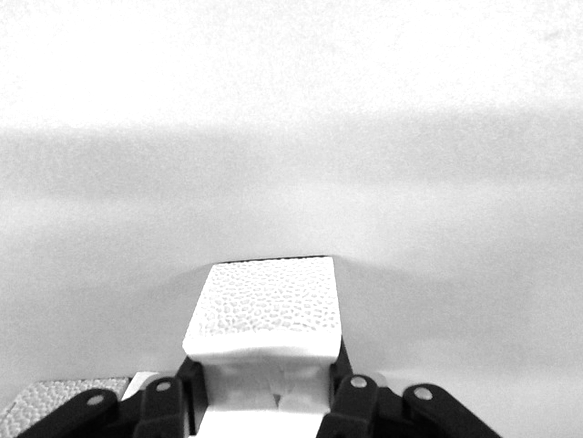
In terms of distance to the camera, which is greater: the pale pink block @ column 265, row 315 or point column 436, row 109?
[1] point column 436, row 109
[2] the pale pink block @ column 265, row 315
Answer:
1
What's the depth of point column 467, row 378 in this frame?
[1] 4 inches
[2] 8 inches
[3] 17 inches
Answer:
2
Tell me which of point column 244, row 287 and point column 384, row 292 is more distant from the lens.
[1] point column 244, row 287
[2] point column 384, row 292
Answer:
2
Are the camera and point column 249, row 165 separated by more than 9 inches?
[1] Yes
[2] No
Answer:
2
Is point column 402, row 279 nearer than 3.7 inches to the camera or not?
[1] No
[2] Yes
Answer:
1
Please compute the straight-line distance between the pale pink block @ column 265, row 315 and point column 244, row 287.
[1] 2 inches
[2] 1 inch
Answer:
2
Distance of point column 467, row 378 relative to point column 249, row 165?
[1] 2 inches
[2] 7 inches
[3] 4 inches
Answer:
2
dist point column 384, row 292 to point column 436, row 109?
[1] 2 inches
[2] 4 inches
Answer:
2
